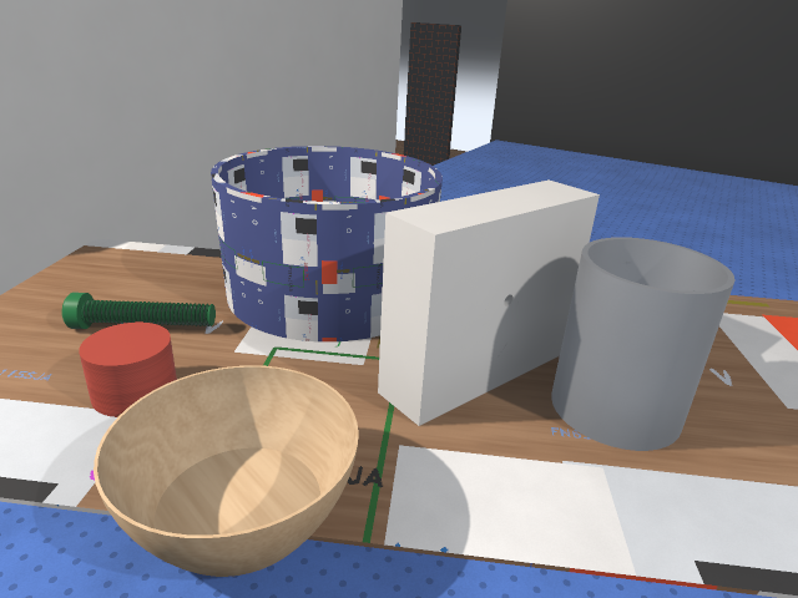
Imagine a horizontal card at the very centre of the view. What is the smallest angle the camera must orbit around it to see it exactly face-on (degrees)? 63 deg
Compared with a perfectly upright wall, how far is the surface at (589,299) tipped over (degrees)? 0 deg
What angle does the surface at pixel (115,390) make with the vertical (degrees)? 0 deg
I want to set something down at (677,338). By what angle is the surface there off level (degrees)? 90 deg
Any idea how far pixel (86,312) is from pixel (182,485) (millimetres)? 177 mm
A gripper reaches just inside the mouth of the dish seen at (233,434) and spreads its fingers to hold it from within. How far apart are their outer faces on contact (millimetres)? 102 mm
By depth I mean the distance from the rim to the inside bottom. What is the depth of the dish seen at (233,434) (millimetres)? 39 mm
